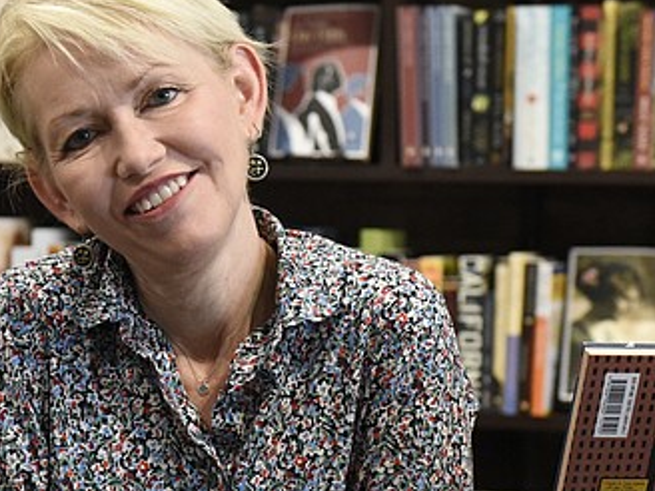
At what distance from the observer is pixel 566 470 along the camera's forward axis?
119cm

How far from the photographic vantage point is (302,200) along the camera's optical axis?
307 cm

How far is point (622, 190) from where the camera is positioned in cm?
297

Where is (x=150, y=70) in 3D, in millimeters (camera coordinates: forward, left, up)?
(1476, 158, 156)

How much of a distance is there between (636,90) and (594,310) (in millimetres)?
370

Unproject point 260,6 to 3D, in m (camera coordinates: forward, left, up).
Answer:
(2.94, 0.12, 0.42)

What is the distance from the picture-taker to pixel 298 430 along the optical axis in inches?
60.7

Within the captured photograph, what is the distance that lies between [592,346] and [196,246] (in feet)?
1.49

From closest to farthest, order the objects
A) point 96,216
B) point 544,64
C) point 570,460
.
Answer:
point 570,460
point 96,216
point 544,64

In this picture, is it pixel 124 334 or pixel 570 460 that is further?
pixel 124 334

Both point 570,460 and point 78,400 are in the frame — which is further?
point 78,400

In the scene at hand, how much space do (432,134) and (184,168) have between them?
134 centimetres

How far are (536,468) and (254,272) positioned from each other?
5.01 ft

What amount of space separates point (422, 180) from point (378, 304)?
1.25 metres

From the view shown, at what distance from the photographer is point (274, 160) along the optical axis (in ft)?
9.35

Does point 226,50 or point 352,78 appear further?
point 352,78

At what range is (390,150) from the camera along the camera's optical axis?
9.20 feet

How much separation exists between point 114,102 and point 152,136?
0.15 feet

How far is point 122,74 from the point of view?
1.47 metres

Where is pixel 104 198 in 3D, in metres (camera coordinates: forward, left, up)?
(1.48, 0.20, 0.04)

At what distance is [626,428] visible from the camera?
46.5 inches

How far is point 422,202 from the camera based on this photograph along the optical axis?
10.0ft

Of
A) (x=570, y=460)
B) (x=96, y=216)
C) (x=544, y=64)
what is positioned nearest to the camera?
(x=570, y=460)
